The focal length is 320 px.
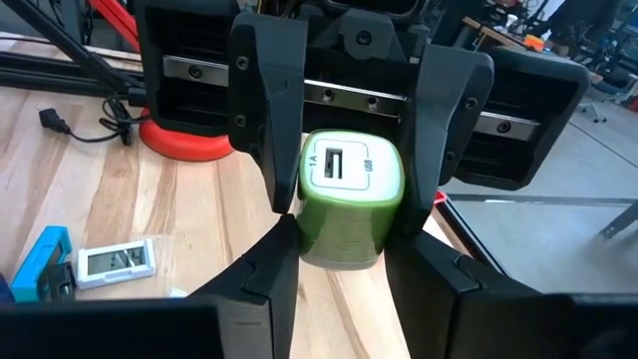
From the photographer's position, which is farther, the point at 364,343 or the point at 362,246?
the point at 364,343

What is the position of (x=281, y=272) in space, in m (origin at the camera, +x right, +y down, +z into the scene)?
(-0.008, 0.021, 0.071)

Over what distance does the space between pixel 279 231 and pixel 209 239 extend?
0.304 metres

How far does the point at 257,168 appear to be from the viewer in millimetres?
489

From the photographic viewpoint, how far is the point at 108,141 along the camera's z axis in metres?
0.439

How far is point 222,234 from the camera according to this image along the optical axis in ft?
1.240

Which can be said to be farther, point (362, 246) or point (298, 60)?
point (298, 60)

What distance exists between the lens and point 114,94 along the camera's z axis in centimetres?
46.9

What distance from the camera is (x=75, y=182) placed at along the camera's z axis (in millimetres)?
371

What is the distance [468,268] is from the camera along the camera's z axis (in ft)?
0.222

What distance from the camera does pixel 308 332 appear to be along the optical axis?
319mm

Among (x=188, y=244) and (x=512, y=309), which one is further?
(x=188, y=244)

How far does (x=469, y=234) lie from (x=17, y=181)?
1.904ft

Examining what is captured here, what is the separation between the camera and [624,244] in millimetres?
2369

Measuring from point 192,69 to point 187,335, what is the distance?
130 mm

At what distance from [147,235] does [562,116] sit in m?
0.367

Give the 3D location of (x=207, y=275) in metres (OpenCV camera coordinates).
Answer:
(-0.112, 0.102, 0.334)

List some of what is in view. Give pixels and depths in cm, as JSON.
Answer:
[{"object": "green block", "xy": [349, 200], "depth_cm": 8.2}]
